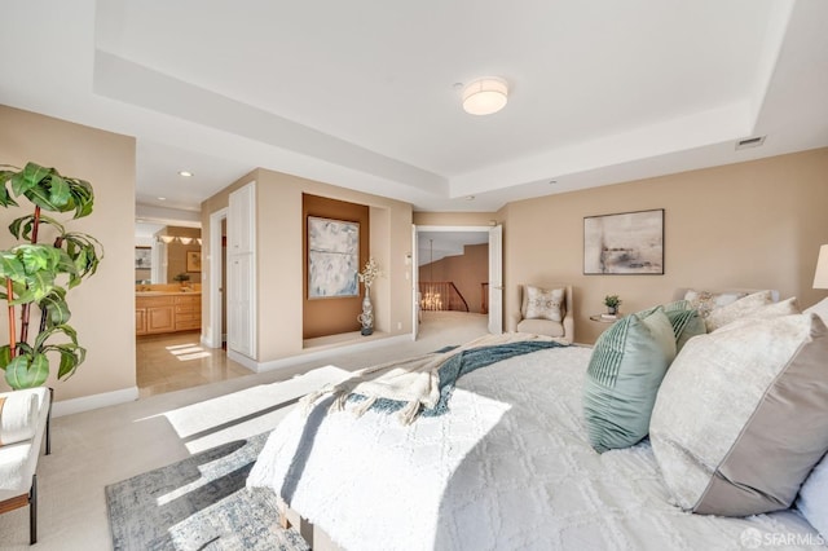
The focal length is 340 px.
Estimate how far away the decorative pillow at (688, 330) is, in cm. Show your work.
Endpoints: (667, 311), (678, 352)
Physical span ≈ 17.6 cm
Span in the image = √((678 − 667)² + (352 − 311)²) = 42 px
Distance from the camera = focal length × physical span / span in the image = 340 × 17.6 / 42 = 142.5 cm
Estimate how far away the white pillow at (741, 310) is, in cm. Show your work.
Endpoints: (706, 323), (770, 292)
Physical span ≈ 32.7 cm
Span in the image = √((770 − 706)² + (323 − 292)²) = 71 px
Distance from the camera = focal length × physical span / span in the image = 340 × 32.7 / 71 = 156.6 cm
